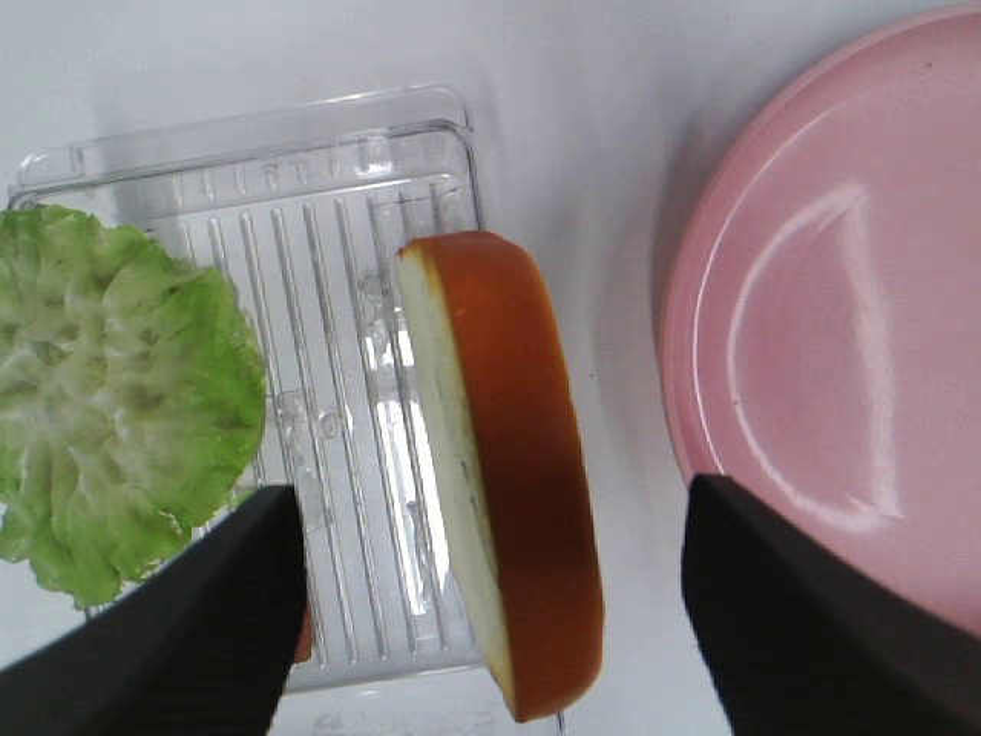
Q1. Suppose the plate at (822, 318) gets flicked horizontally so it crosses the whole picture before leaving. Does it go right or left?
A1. left

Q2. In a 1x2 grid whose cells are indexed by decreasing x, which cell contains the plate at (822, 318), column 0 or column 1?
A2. column 0

